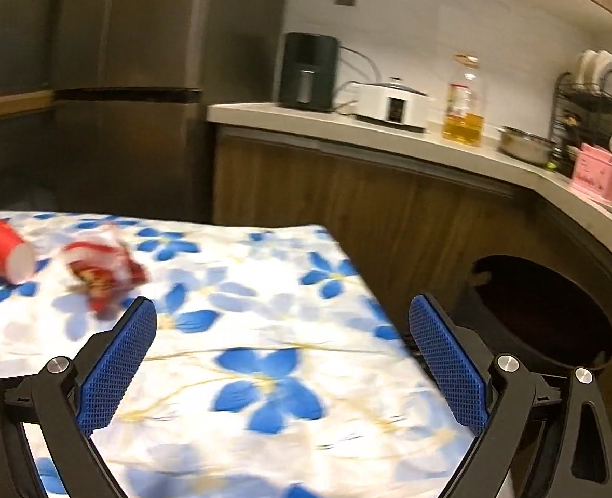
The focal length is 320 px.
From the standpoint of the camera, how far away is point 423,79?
114.5cm

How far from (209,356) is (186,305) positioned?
0.076 meters

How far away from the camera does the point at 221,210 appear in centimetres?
101.2

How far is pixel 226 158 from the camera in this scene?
0.926m

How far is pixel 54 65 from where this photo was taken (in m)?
0.782

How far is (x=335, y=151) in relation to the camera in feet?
2.751

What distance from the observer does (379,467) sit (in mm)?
192

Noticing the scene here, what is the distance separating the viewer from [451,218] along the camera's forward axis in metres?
0.837

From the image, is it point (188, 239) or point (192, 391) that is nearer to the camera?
point (192, 391)

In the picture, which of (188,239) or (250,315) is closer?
(250,315)

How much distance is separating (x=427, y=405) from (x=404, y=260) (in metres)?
0.700

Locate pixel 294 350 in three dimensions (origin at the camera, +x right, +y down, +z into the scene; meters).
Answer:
(-0.010, 0.098, 0.294)

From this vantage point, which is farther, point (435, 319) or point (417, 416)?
point (417, 416)

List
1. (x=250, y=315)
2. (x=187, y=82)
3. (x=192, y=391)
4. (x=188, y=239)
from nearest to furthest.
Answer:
(x=192, y=391), (x=250, y=315), (x=188, y=239), (x=187, y=82)

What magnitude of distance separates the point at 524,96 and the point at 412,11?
2.075 ft

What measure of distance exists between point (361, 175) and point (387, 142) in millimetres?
121

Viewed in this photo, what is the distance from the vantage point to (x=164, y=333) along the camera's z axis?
10.56 inches

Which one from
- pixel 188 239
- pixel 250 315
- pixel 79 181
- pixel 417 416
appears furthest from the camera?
pixel 79 181

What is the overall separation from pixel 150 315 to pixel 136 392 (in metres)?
0.155

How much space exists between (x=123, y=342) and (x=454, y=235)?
918mm

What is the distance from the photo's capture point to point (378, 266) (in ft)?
3.137

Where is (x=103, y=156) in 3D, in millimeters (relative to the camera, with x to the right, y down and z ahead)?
(-684, -298, 879)

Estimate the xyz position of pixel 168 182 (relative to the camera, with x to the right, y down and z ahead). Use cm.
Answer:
(-40.9, -19.1, 86.5)
